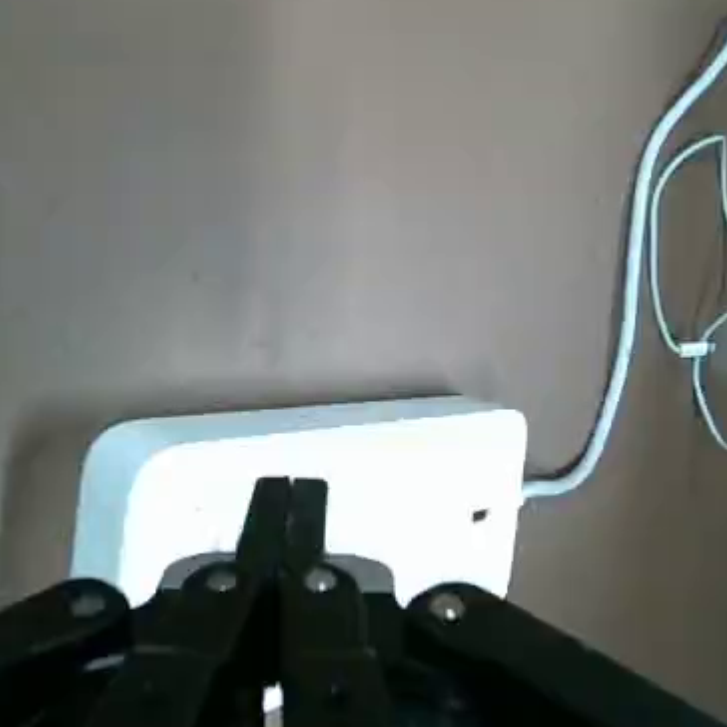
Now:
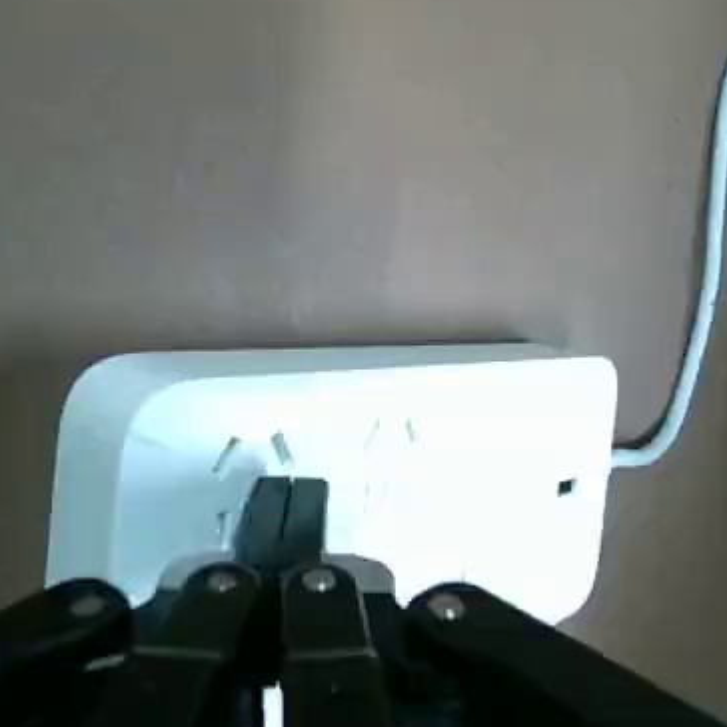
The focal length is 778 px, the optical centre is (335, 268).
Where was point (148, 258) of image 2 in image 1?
[150, 345]
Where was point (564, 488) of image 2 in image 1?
[478, 516]
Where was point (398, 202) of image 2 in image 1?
[348, 288]
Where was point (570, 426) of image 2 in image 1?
[486, 467]
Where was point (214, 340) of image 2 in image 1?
[199, 404]
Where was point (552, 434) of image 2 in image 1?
[470, 473]
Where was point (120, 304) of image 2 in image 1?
[129, 381]
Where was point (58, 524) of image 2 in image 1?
[82, 548]
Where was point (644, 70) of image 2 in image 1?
[566, 159]
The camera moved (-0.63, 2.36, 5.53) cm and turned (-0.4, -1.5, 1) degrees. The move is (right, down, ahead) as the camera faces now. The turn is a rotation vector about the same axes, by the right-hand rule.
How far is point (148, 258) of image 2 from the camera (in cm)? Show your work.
Match in image 1: (150, 345)
Lens distortion: small
Corrected for the turn = (150, 345) rotated by (0.4, 1.5, -1) degrees = (173, 342)
Parallax in y = 342 - 258 = 84 px
Pixels from centre = 342 - 268 = 74 px
Depth = (focal length * move down - pixels from centre * move ahead) / parallax = (778 * 2.36 - 74 * 5.53) / 84 = (1836.08 - 409.22) / 84 = 1426.86 / 84 = 17.0 cm
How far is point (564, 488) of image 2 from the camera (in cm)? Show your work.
Match in image 1: (478, 516)
Lens distortion: small
Corrected for the turn = (478, 516) rotated by (0.4, 1.5, -1) degrees = (503, 509)
Parallax in x = 503 - 564 = -61 px
Pixels from centre = 503 - 335 = 168 px
Depth = (focal length * move right - pixels from centre * move ahead) / parallax = (778 * (-0.63) - 168 * 5.53) / (-61) = (-490.14 - 929.04) / (-61) = -1419.18 / (-61) = 23.3 cm
